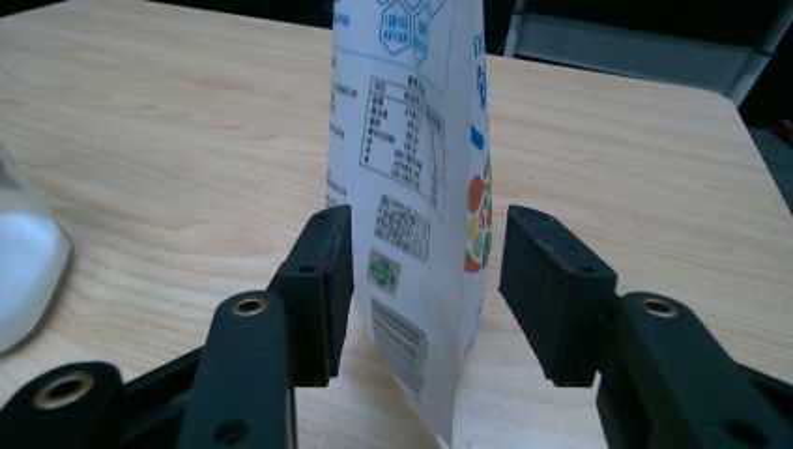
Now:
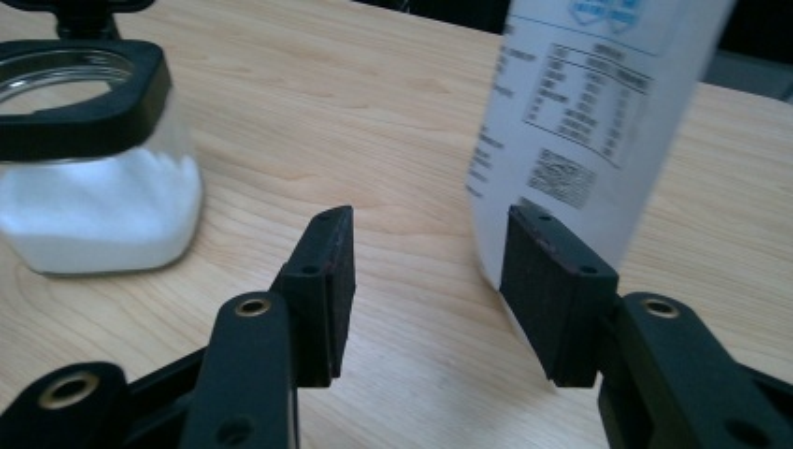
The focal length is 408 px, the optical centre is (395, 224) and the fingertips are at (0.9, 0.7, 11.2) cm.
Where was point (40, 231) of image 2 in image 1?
out of view
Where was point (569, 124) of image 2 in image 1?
[401, 167]
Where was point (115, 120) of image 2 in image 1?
out of view
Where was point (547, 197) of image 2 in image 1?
[394, 249]
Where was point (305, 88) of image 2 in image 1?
[212, 122]
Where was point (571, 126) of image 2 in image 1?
[403, 169]
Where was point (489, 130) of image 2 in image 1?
[331, 174]
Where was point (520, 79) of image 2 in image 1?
[349, 117]
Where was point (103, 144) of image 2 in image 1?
out of view
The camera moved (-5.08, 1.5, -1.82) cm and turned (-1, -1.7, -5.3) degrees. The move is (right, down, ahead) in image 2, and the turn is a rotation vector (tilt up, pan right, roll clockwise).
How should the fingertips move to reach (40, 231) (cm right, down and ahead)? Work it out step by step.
In image 1: out of view, so can't triangulate
Depth by eye: about 16.4 cm
Right of the camera: about -14.5 cm
Down from the camera: about 0.3 cm
Offset = (right, down, depth) - fingertips = (-14.5, 0.3, 16.4) - (0.9, 0.7, 11.2) = (-15.4, -0.4, 5.2) cm
Would closing now pinch that exact spot? no
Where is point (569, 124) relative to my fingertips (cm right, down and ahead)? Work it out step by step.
In image 1: (401, 167)
Lens distortion: small
Without the rotation = (401, 167) rotated by (1, 1.7, 5.3) degrees = (419, 161)
Parallax in x = 419 - 569 = -150 px
Pixels from centre = 419 - 395 = 24 px
Depth = (focal length * move right - pixels from centre * move ahead) / parallax = (408 * (-5.08) - 24 * (-1.82)) / (-150) = (-2072.64 - (-43.68)) / (-150) = -2028.96 / (-150) = 13.5 cm
Right of the camera = (x - centre x) * depth / focal length = (569 - 395) * 13.5 / 408 = 5.8 cm
Down from the camera = (y - centre y) * depth / focal length = (124 - 224) * 13.5 / 408 = -3.3 cm
Offset = (right, down, depth) - fingertips = (5.8, -3.3, 13.5) - (0.9, 0.7, 11.2) = (4.9, -4.0, 2.3) cm
Would closing now pinch that exact spot? no
